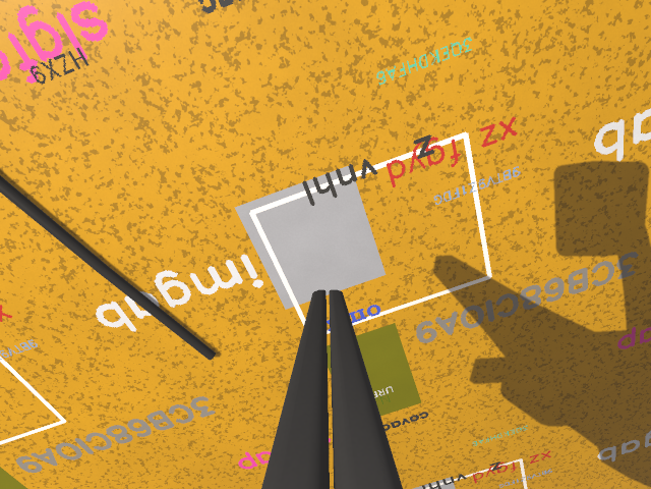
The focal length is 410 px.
From the camera, how far is pixel (218, 180)?
[1] 78cm
[2] 48cm
[3] 30cm
[4] 18cm
[4] 18cm
How long would a straight line from pixel (359, 270) to pixel (193, 224) be?
[1] 8cm
[2] 6cm
[3] 12cm
[4] 17cm
[1] 8cm
How far is pixel (534, 417) from me, looking through this camera?
[1] 29cm
[2] 16cm
[1] 29cm
Camera-wise, pixel (624, 465) or pixel (354, 109), which is closer?
[1] pixel (354, 109)
[2] pixel (624, 465)
[1] pixel (354, 109)
Which is closer to the camera if you compare pixel (359, 270) and pixel (418, 418)?
[1] pixel (359, 270)
[2] pixel (418, 418)
[1] pixel (359, 270)
How far away from the viewer does pixel (193, 224) sit?
[1] 4cm
[2] 19cm
[3] 2cm
[4] 9cm
[2] 19cm
Tell me how far it is between pixel (218, 180) and pixel (624, 465).
[1] 24cm
[2] 38cm
[2] 38cm
